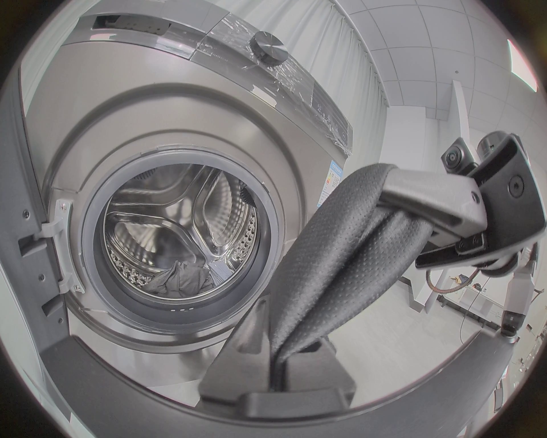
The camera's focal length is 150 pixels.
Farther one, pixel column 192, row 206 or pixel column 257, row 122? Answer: Pixel column 192, row 206
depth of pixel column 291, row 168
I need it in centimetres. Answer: About 24.9 centimetres
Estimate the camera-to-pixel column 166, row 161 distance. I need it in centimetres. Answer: About 13.7 centimetres
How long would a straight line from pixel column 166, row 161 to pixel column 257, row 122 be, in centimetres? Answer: About 12.9 centimetres
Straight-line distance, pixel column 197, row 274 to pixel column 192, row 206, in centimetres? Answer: About 20.8 centimetres
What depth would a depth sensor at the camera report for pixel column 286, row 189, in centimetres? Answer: About 26.2 centimetres
